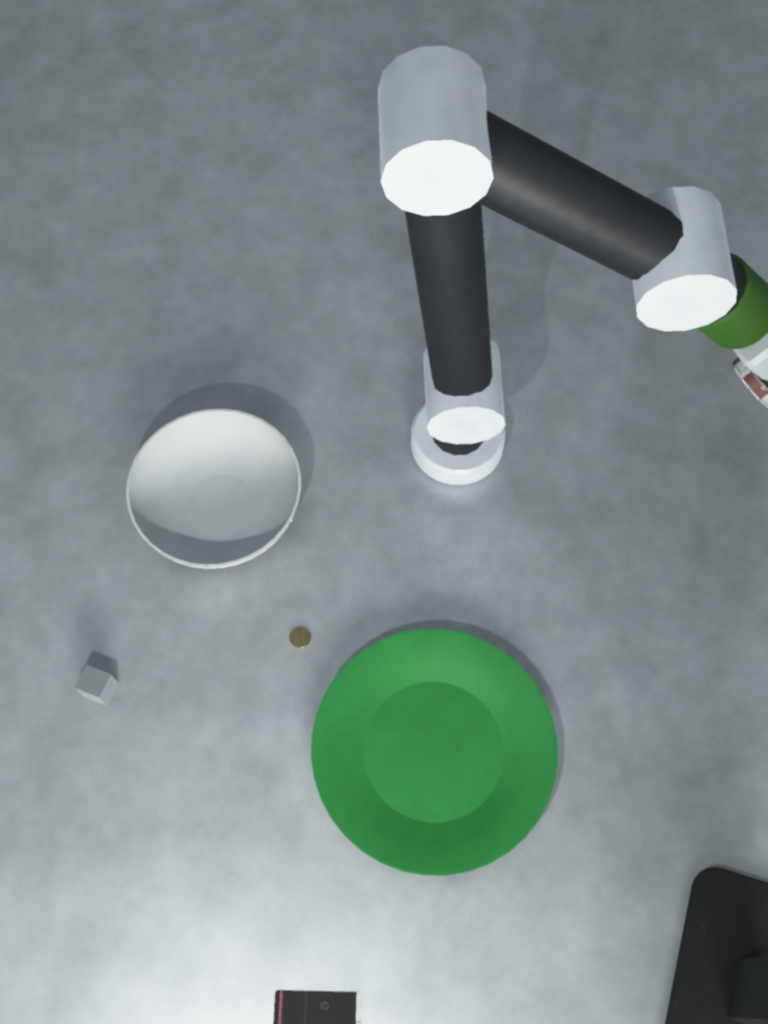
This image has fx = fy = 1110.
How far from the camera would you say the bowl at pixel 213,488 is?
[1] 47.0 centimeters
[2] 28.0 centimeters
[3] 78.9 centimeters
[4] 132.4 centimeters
[4]
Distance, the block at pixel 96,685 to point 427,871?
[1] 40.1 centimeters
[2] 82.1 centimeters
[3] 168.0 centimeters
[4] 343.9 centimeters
[1]
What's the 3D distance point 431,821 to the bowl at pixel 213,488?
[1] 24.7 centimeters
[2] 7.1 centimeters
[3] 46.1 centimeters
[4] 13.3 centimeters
[3]
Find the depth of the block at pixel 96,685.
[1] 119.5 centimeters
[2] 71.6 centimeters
[1]
